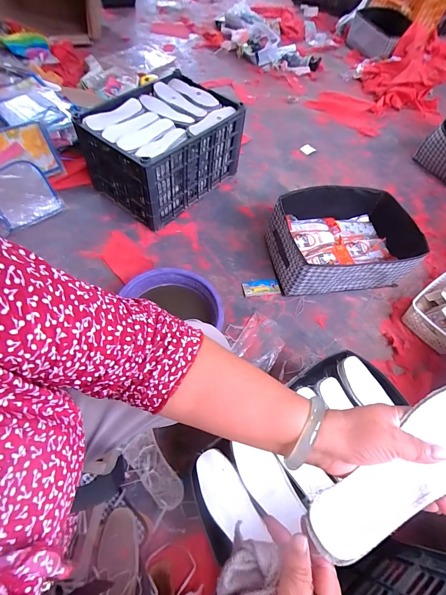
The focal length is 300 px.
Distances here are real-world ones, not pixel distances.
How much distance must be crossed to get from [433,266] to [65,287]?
1308 mm

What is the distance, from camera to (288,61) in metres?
1.865

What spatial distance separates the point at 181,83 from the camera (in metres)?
1.176

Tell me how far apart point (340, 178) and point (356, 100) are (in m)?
0.729

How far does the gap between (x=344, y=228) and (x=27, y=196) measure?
48.14 inches

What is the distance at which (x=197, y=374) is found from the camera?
303mm

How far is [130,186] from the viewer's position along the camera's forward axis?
3.490 ft

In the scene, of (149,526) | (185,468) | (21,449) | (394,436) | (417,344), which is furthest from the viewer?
(417,344)

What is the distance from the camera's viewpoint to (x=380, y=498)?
278 millimetres

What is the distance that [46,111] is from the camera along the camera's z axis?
1307mm

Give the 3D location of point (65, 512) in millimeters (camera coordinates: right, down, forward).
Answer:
(-134, 182, 257)

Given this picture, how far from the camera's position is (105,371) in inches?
10.92

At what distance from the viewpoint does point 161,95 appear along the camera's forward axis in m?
1.155

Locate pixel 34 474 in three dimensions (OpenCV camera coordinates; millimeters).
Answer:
(-143, 134, 230)

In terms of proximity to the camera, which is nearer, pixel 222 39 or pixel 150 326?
pixel 150 326

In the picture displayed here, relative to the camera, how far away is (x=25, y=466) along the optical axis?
22.4 centimetres

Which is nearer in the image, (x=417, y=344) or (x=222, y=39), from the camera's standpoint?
(x=417, y=344)

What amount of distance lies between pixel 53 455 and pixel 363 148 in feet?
5.690

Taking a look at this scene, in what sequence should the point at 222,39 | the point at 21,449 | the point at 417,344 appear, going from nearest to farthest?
the point at 21,449 < the point at 417,344 < the point at 222,39

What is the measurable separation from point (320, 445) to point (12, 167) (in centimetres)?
145.8

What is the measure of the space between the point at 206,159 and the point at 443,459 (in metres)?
1.090

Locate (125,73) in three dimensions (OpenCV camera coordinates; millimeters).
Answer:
(-520, -1196, 1621)

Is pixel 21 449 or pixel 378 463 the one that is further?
pixel 378 463
